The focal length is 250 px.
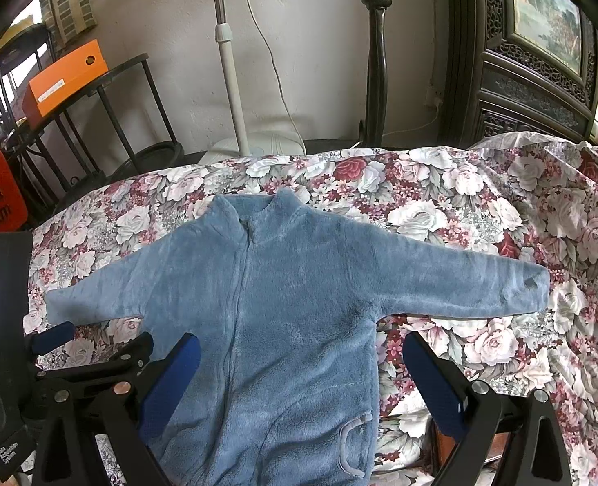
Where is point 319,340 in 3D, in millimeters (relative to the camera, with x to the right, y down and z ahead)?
(25, 115, 284)

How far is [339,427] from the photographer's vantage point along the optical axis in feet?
0.657

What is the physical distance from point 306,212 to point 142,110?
0.897 m

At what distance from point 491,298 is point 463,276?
5.6cm

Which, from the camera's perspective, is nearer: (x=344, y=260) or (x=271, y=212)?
(x=344, y=260)

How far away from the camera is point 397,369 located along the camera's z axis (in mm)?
252

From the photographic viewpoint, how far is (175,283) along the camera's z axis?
14.52 inches

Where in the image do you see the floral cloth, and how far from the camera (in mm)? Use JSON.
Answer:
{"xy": [484, 214], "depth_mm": 367}

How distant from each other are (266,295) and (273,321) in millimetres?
41

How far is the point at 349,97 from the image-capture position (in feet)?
2.497

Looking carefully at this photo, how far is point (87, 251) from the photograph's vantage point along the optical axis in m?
0.437

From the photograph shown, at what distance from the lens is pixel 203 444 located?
200mm

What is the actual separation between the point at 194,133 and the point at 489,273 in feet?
3.417

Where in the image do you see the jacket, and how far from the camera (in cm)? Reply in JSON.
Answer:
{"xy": [284, 320], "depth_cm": 32.0}

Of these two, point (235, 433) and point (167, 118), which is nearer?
point (235, 433)

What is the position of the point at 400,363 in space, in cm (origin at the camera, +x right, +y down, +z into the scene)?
(12.2, 14.2, 25.8)

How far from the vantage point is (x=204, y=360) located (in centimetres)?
29.1

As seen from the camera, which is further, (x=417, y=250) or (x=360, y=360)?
(x=417, y=250)

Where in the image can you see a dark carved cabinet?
(537, 75)

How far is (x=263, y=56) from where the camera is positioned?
649 millimetres
